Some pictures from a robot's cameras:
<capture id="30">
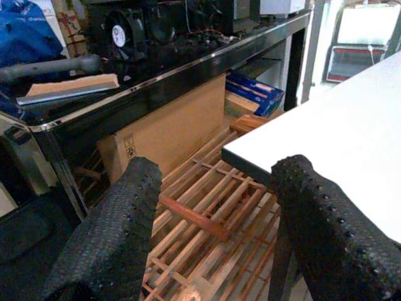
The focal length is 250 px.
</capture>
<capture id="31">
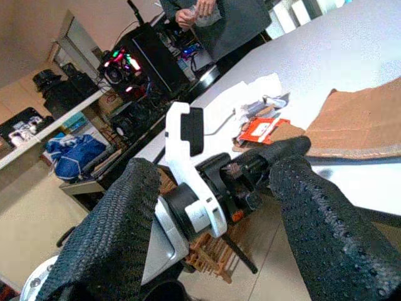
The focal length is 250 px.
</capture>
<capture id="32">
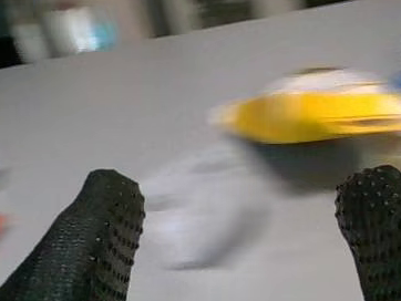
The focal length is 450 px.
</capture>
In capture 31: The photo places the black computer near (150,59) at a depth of 1.202 m.
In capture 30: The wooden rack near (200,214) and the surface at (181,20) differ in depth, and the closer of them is the wooden rack near (200,214).
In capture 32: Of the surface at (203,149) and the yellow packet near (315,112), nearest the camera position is the yellow packet near (315,112).
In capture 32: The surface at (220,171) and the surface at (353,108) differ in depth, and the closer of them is the surface at (353,108).
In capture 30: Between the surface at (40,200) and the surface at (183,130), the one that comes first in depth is the surface at (183,130).
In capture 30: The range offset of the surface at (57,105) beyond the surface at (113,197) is 0.351 m.
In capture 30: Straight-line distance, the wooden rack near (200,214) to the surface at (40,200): 0.672 m.
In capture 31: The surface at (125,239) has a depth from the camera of 0.065 m.
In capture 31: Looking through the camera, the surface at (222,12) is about 1.058 m away.
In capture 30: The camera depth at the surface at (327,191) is 0.072 m.
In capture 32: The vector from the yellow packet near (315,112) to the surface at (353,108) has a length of 0.024 m.
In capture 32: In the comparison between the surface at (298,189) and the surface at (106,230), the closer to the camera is the surface at (106,230).
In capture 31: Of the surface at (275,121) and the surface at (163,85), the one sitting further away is the surface at (163,85).
